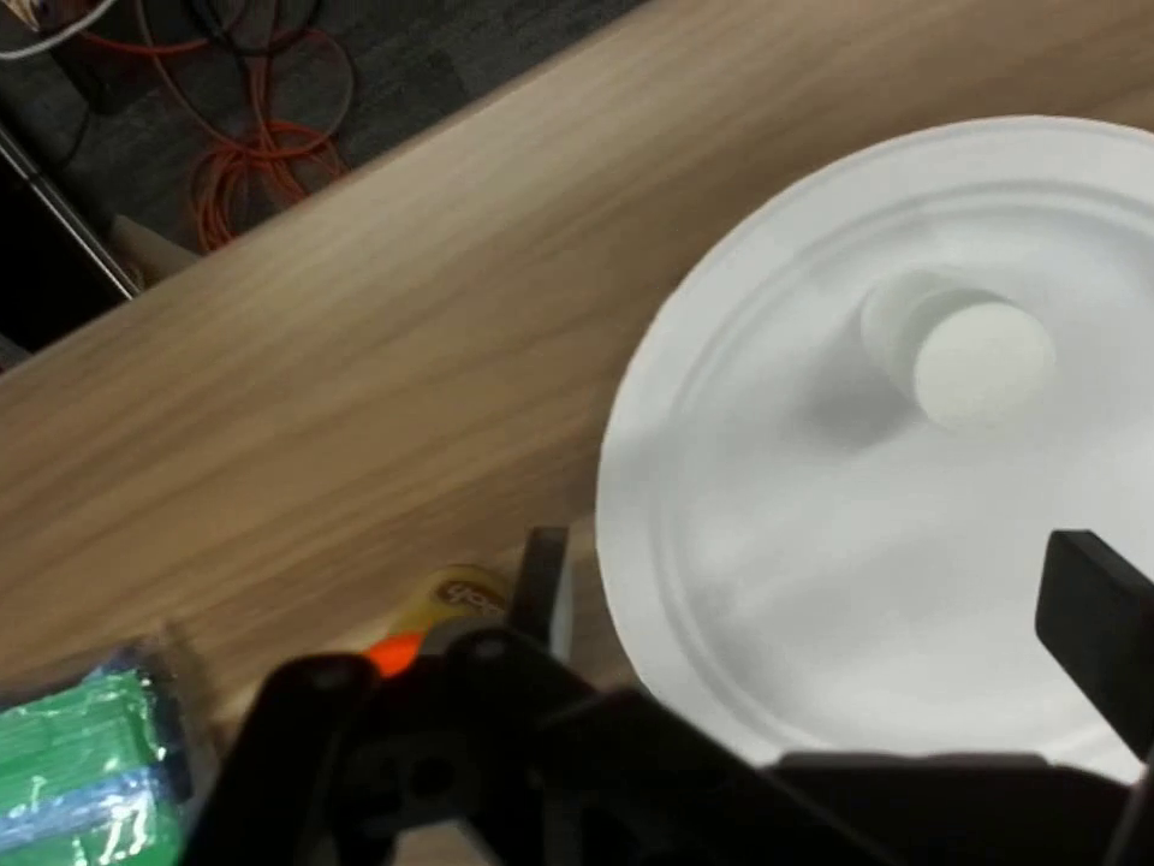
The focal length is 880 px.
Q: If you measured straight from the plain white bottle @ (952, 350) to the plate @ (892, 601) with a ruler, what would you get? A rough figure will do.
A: 111 mm.
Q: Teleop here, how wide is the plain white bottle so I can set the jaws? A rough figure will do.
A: 30 mm.
